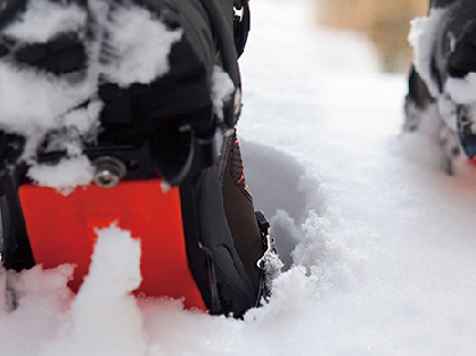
camera to the metal crampon spike at 470,133 distance pls
Answer: It's about 47.4 centimeters away.
What's the distance from my viewpoint to the red crampon plate at 125,212?
Answer: Its depth is about 35.2 centimeters.
